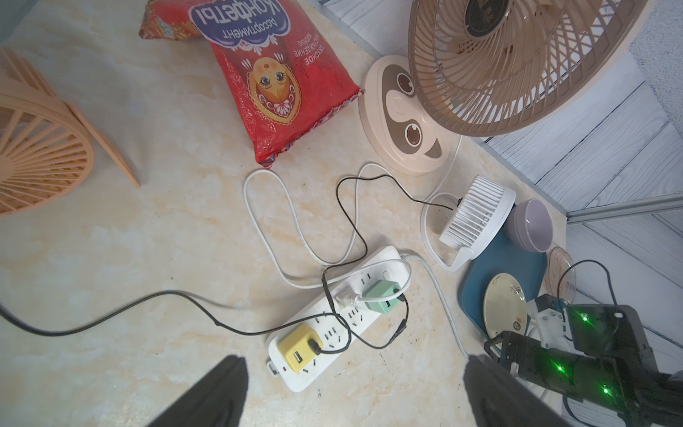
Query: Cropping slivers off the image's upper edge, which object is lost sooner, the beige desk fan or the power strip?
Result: the beige desk fan
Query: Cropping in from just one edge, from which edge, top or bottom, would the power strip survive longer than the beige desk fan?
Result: top
